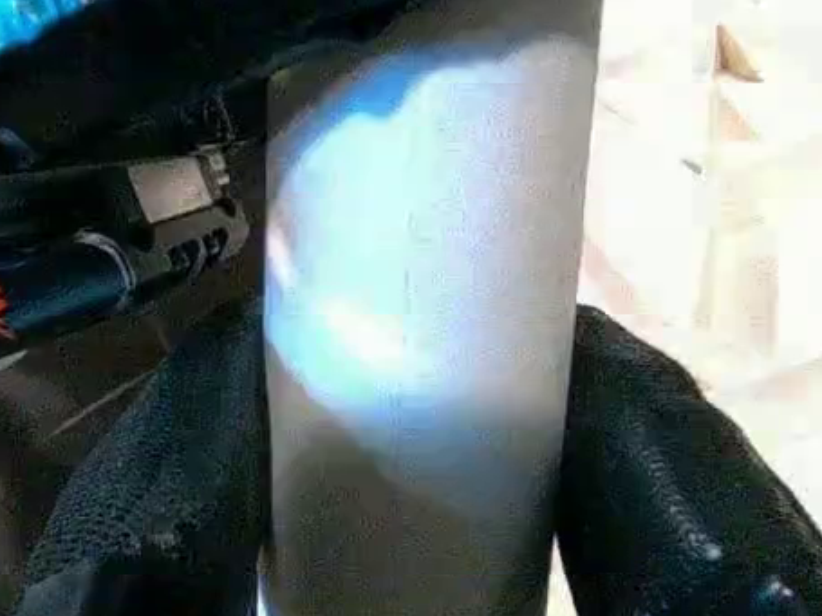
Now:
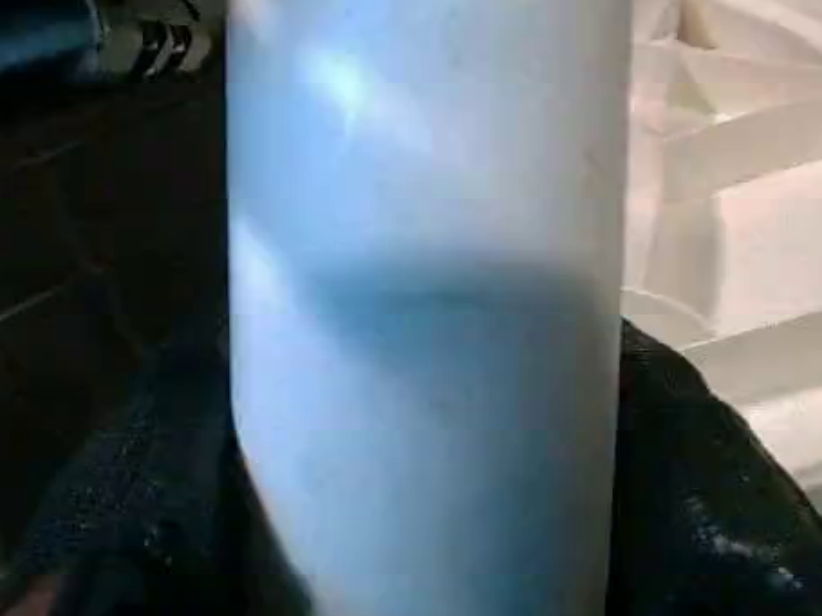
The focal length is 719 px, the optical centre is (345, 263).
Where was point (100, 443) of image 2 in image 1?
on the gripper
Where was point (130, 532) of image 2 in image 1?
on the gripper
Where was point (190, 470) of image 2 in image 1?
on the gripper
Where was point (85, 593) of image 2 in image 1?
on the gripper
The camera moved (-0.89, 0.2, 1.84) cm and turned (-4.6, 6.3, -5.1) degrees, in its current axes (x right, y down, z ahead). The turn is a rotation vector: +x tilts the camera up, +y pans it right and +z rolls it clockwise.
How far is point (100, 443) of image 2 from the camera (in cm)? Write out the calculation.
In image 1: it moves with the camera, so can't triangulate
Estimated depth ≈ 7.1 cm
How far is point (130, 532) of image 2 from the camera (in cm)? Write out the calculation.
In image 1: it moves with the camera, so can't triangulate
Estimated depth ≈ 6.1 cm
